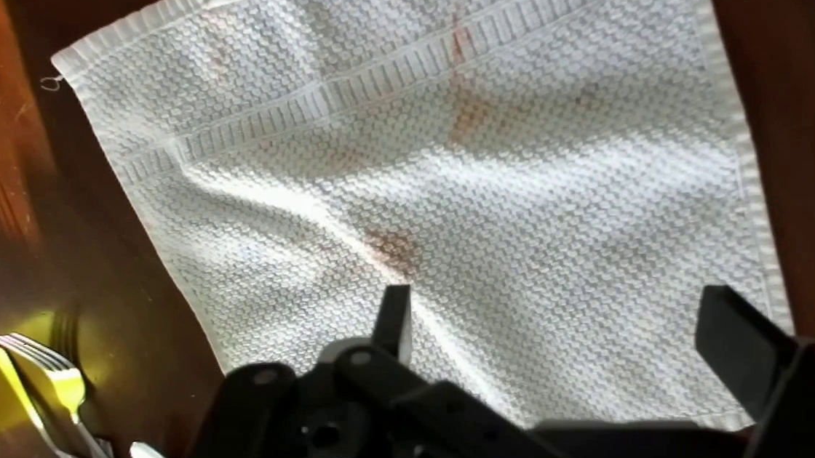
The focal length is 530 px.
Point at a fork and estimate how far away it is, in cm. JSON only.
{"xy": [65, 377], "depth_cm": 35.1}
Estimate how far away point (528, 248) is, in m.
0.245
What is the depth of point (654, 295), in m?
0.235
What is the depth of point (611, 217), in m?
0.230
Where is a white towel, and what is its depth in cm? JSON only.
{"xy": [454, 136], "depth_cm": 23.1}
